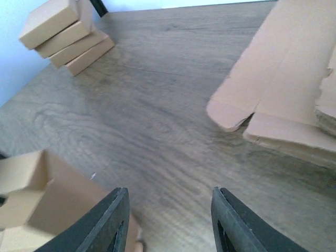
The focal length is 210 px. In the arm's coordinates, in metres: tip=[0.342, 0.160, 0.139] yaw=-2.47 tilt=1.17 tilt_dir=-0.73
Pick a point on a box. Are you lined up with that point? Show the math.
Box: at (32, 195)
Going straight down, the gripper lands at: (220, 247)
Gap right in the picture ≈ -0.104 m
Gap up in the picture ≈ 0.017 m
Picture right, in the arm's axes = (cos(yaw), sin(yaw)) = (cos(-2.47), sin(-2.47)) = (-0.783, -0.622)
Picture up, in the arm's axes = (-sin(yaw), cos(yaw)) = (0.622, -0.783)
Move = gap right · picture right + gap up · picture up = -0.104 · (-0.783, -0.622) + 0.017 · (0.622, -0.783) = (0.092, 0.051) m
New position = tip + move = (0.342, 0.160) + (0.092, 0.051) = (0.434, 0.211) m
Distance to move = √(0.092² + 0.051²) = 0.105 m
Lined up (within 0.02 m)? 0.105 ≥ 0.02, so no
